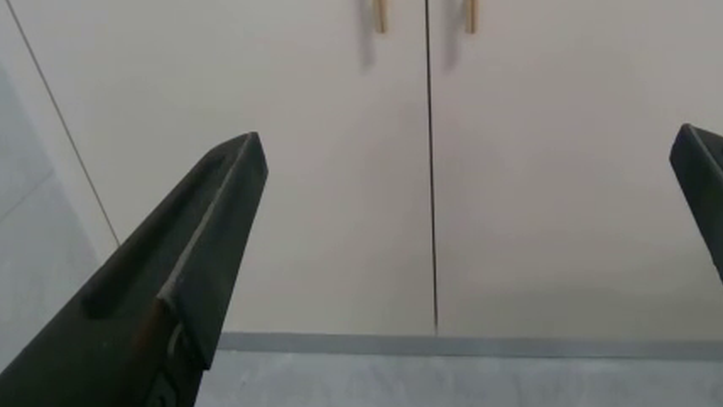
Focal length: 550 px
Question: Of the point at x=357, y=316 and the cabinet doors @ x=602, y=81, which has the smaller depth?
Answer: the cabinet doors @ x=602, y=81

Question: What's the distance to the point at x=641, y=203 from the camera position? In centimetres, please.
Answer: 57.5 centimetres

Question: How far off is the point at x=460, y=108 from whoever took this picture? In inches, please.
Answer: 21.1 inches

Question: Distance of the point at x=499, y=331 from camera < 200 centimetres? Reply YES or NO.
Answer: YES

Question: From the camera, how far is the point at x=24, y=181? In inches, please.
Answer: 24.5 inches

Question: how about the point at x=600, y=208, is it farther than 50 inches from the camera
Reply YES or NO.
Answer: NO

